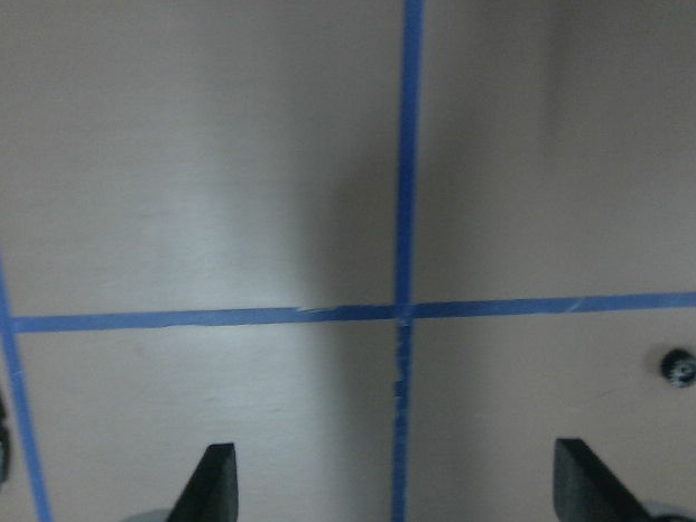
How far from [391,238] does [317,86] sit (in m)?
0.095

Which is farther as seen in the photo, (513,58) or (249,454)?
(249,454)

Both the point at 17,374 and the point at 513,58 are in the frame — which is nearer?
the point at 513,58

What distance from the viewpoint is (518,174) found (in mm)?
298

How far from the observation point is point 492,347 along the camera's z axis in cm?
33.0

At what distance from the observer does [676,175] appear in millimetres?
300

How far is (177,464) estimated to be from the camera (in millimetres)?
351

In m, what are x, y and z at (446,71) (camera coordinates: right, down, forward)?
(0.053, -0.102, 0.281)

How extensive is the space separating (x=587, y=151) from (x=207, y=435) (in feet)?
0.967

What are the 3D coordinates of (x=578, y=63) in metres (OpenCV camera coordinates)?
(0.125, -0.107, 0.281)

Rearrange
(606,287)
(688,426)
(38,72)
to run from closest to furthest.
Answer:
(38,72), (606,287), (688,426)

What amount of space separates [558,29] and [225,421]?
1.005 feet

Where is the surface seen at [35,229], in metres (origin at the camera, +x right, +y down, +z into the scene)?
(-0.181, -0.019, 0.302)

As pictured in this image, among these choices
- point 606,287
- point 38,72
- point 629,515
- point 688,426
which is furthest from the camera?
point 688,426

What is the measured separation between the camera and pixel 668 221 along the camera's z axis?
307 millimetres

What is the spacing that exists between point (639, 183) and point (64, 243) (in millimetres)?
337

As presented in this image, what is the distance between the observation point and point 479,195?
30.1 centimetres

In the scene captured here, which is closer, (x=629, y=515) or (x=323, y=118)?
(x=629, y=515)

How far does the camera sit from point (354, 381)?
33.5 centimetres

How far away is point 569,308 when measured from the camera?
0.323 metres

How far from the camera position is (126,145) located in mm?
289

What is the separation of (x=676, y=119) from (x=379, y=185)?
0.170 meters

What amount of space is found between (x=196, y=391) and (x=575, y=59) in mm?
298
